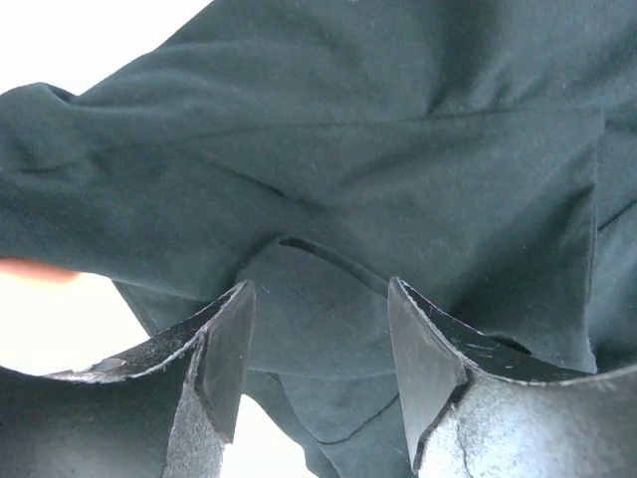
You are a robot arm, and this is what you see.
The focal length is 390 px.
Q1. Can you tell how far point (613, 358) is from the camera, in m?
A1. 0.202 meters

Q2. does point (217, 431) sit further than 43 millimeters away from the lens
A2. Yes

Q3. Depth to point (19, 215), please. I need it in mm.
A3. 123 millimeters

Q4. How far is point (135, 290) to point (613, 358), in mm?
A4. 242 millimeters

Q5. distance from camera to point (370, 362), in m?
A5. 0.185 meters

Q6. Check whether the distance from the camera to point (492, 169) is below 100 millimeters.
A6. No

